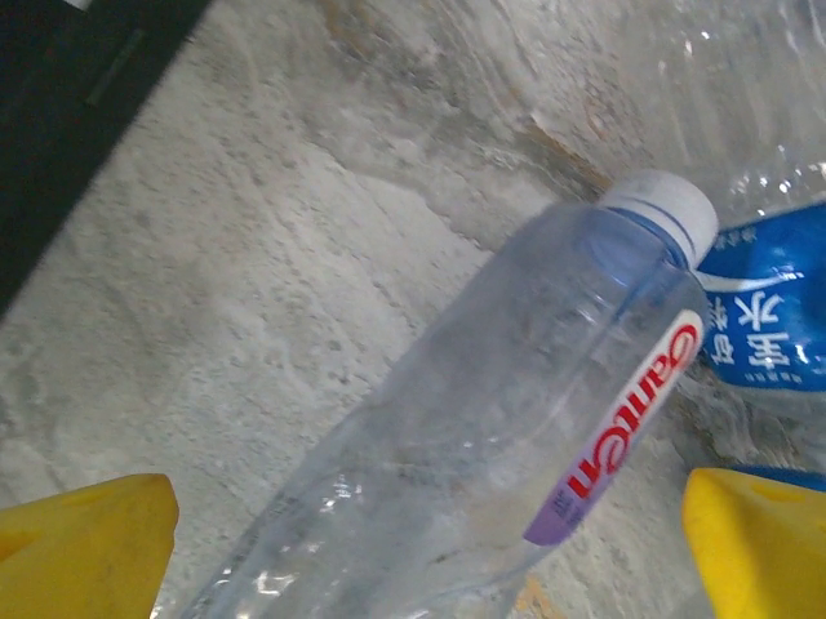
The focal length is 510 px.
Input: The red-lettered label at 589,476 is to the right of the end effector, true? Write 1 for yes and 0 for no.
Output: 1
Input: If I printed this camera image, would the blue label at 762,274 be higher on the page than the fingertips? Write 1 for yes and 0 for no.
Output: 1.
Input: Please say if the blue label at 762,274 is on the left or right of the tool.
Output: Right.
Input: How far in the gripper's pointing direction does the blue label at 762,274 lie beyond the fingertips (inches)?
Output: 2.1 inches.
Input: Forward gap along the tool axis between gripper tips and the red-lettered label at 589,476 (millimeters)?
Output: 11 millimeters.
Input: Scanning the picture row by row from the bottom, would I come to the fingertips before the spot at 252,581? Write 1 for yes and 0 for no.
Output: 0.
